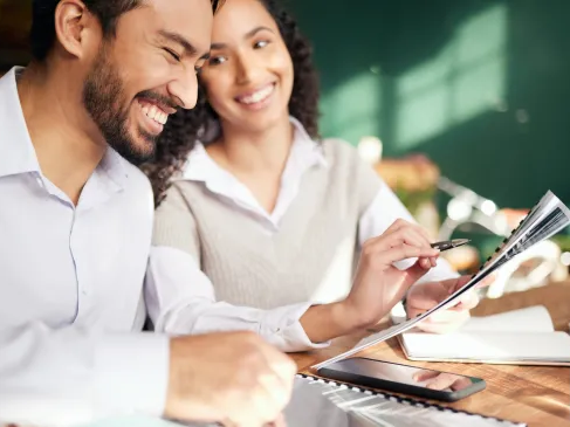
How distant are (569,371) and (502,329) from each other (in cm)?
24

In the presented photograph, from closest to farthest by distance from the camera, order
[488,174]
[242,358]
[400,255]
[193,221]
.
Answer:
[242,358]
[400,255]
[193,221]
[488,174]

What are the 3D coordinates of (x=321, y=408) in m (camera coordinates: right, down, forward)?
(0.04, 0.24, 1.00)

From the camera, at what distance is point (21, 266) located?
130 cm

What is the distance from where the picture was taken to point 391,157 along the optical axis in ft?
18.1

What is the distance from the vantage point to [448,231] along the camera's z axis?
16.6ft

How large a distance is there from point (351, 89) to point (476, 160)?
1072 mm

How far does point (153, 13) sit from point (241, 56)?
0.48 meters

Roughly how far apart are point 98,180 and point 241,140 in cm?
50

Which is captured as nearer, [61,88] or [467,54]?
[61,88]

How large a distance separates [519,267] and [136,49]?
314cm

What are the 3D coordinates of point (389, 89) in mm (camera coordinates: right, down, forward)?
(707, -842, 5520)

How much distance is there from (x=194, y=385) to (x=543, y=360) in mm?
598

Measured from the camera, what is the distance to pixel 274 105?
185cm

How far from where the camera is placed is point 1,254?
128 centimetres

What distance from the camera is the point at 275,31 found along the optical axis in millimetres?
1867

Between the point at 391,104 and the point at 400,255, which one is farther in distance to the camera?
the point at 391,104

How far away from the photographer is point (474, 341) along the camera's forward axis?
4.27 feet

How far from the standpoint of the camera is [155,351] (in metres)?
0.86

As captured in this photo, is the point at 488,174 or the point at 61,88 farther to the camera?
the point at 488,174

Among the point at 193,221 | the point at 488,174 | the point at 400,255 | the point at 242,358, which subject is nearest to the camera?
the point at 242,358

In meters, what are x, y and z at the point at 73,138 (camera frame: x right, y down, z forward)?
(-0.35, -0.13, 1.38)

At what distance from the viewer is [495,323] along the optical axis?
1.44 m
